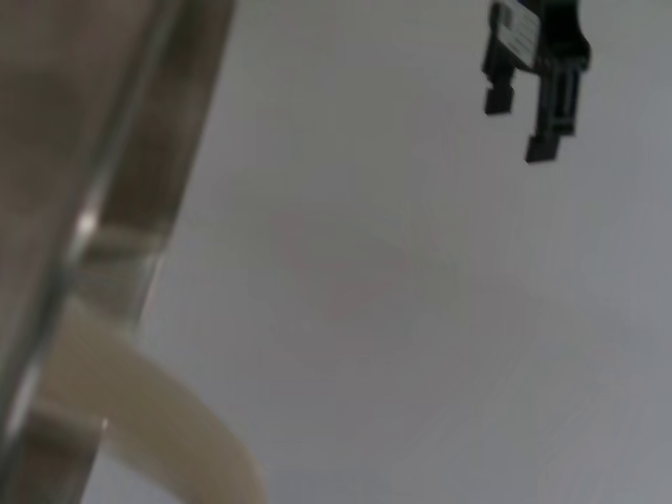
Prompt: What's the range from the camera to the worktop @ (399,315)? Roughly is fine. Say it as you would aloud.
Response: Five hundred thirty-four millimetres

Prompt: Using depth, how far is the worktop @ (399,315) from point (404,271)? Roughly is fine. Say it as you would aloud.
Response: Thirty-eight millimetres

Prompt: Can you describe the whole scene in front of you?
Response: Most of the view is a smooth, plain grey surface with nothing clearly resting in the middle. A black two-pronged gripper reaches in from the top right, while a brownish-grey object with a shiny edge runs along the left. A pale, cream-coloured curved shape sticks out from it near the bottom left, and much of the picture is out of focus.

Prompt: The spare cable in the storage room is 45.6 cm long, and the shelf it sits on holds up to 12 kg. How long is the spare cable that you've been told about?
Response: 45.6 cm

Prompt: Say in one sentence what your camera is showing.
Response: A blurry view of a plain grey surface, with a black gripper at the top right and a shiny, metallic-looking object along the left side.

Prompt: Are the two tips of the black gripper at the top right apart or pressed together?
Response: They are apart, with a gap between them.

